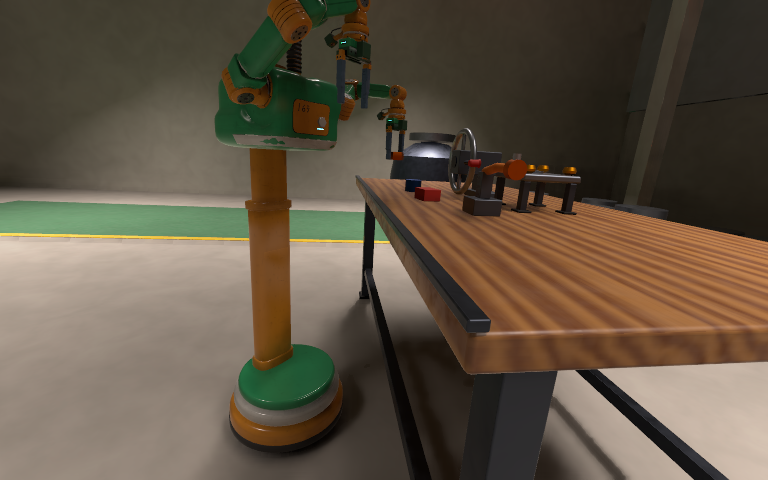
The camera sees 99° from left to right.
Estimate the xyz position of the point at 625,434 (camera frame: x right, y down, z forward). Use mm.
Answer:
(955, 769, 1294)

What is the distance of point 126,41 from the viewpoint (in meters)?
5.951

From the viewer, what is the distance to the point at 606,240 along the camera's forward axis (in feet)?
2.508

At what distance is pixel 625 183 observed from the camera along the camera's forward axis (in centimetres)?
770.4

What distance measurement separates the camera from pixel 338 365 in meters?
1.606

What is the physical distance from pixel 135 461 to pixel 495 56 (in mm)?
8061

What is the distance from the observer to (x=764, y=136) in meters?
5.216

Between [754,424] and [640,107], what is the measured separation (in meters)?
7.415

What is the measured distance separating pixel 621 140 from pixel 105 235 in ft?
32.415

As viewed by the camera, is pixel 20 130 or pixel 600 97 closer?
pixel 20 130

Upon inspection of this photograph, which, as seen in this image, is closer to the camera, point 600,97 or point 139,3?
point 139,3

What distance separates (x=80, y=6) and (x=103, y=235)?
521.4 cm

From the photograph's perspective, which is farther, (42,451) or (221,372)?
(221,372)

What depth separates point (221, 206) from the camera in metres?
5.522

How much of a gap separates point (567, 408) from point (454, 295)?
1428 mm

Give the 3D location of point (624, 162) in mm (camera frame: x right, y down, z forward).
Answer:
(5690, -1833, 7743)

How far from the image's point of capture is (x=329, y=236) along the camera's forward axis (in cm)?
397.1

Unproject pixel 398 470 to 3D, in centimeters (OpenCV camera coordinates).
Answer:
(4.8, 76.7, 109.0)

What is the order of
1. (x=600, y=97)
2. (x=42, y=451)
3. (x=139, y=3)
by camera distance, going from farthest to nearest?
1. (x=600, y=97)
2. (x=139, y=3)
3. (x=42, y=451)

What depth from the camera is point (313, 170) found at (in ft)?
22.919

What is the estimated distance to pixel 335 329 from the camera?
1928 millimetres

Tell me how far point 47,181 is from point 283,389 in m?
8.256

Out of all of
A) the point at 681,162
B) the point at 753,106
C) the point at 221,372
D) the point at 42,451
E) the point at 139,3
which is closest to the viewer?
the point at 42,451
